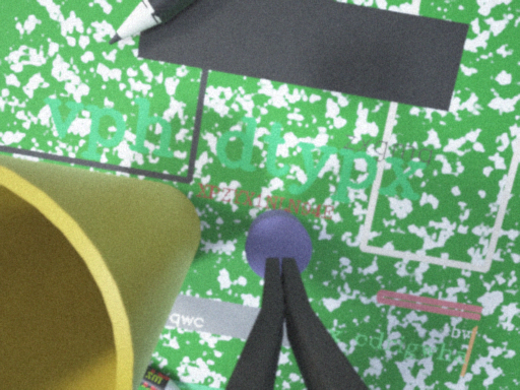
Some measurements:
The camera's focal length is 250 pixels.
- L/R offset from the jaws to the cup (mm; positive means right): -96
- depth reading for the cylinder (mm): 125
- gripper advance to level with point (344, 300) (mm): 33
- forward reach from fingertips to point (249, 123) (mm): 62
